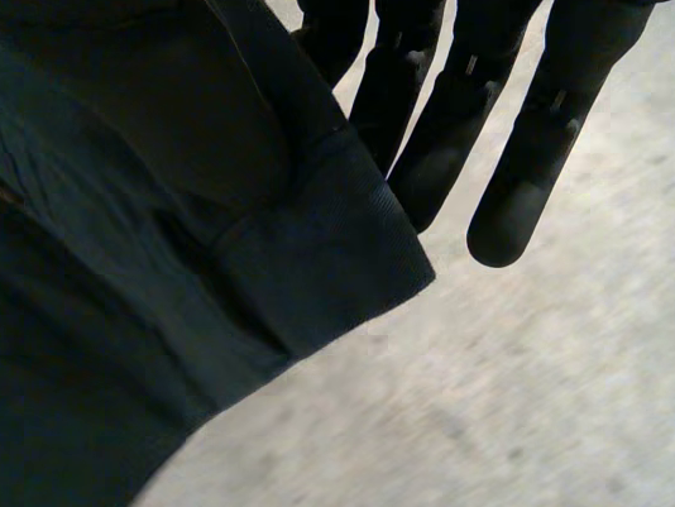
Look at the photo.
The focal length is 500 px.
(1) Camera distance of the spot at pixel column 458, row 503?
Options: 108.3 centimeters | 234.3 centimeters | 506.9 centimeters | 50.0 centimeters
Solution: 50.0 centimeters
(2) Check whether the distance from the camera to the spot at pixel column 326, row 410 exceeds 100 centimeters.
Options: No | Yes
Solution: No
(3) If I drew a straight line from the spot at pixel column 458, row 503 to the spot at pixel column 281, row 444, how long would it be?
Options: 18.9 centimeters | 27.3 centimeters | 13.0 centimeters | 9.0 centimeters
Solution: 18.9 centimeters
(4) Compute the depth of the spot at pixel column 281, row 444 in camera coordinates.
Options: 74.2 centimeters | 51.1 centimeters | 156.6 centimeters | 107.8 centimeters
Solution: 51.1 centimeters
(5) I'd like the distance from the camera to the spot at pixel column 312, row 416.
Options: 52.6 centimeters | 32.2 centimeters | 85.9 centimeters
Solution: 52.6 centimeters
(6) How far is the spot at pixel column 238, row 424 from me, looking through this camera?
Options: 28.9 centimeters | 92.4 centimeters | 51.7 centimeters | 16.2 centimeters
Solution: 51.7 centimeters
